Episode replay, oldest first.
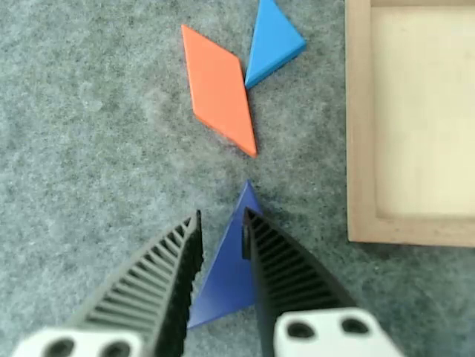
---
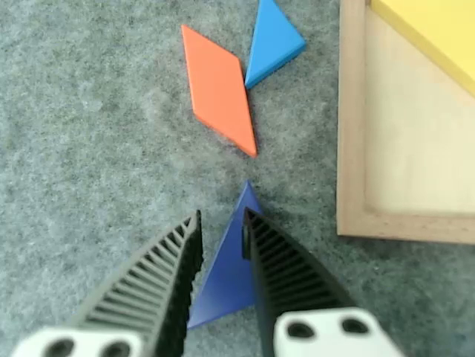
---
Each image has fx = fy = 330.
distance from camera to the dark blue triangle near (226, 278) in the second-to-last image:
5.4 inches.
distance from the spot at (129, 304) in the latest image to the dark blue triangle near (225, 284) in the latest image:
2.2 inches.
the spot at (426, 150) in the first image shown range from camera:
5.8 inches.
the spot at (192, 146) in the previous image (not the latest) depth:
6.3 inches.
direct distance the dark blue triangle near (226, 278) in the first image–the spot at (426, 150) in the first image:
4.0 inches.
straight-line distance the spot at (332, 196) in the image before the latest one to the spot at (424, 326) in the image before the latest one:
2.4 inches.
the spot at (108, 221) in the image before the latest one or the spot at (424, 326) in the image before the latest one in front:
The spot at (424, 326) in the image before the latest one.
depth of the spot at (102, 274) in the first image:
5.9 inches.
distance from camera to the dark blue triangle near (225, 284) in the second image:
5.4 inches.
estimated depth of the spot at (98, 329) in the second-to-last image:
3.1 inches.
